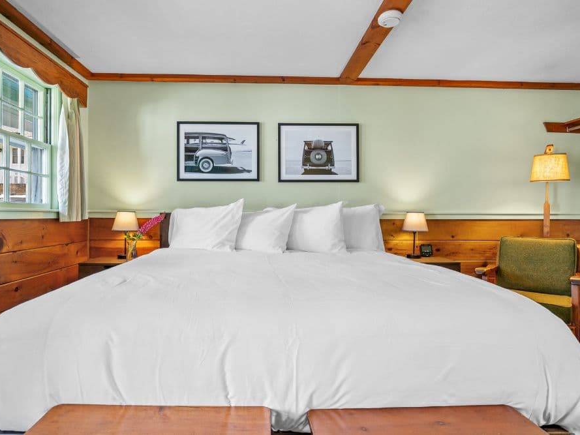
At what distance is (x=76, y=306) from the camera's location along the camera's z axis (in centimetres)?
112

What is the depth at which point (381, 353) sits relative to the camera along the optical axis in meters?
1.10

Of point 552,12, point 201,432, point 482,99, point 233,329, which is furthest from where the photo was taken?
point 482,99

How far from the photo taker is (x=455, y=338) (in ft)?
3.73

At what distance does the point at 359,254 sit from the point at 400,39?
169 cm

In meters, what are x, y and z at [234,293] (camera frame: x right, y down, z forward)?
(-0.21, 0.29, 1.30)

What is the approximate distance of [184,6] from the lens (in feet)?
7.24

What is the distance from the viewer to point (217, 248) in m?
2.57

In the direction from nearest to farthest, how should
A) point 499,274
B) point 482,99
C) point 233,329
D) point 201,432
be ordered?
1. point 201,432
2. point 233,329
3. point 499,274
4. point 482,99

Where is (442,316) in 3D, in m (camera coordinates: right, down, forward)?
(0.51, 0.33, 1.17)

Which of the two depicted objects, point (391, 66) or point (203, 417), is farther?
point (391, 66)

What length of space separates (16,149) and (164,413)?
2545 millimetres

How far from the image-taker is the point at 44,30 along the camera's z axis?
97.7 inches

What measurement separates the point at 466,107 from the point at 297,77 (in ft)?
5.73

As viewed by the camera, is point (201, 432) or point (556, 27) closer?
point (201, 432)

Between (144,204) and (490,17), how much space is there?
319 cm

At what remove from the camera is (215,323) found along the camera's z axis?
43.0 inches

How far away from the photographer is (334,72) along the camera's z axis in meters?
3.26

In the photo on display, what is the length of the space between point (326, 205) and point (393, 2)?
5.87 feet

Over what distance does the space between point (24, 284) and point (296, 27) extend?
2745 millimetres

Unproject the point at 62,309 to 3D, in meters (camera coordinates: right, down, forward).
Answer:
(-0.75, 0.30, 1.10)

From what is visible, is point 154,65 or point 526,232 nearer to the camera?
point 154,65

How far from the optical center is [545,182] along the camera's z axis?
359 centimetres
